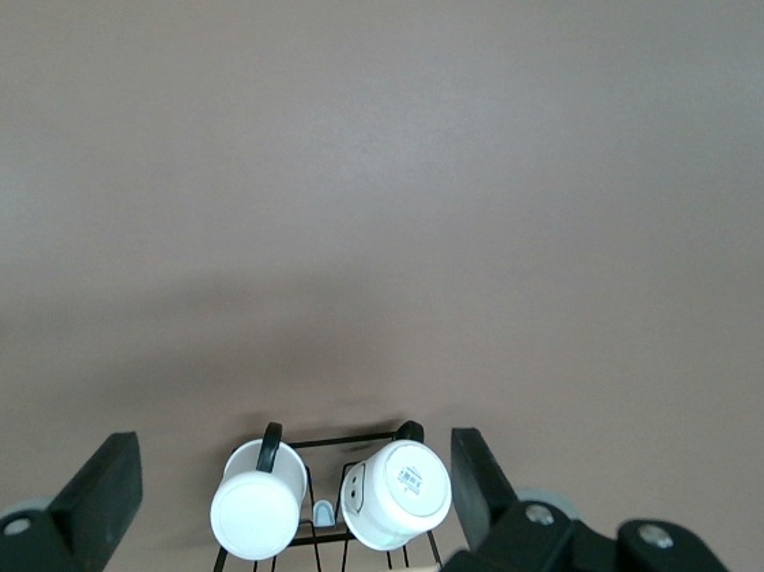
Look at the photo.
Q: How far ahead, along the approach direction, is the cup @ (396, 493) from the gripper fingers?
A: About 31.9 cm.
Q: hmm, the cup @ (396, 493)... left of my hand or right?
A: Right.
